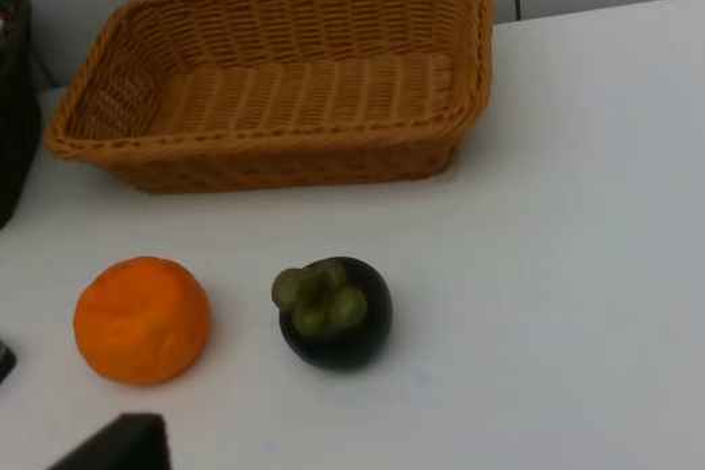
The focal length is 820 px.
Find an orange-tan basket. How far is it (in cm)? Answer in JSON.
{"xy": [272, 81], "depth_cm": 66.7}
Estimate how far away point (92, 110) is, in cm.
57.9
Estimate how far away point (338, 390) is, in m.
0.448
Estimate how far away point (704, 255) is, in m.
0.479
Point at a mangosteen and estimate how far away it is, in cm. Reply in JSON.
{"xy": [334, 311], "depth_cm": 42.1}
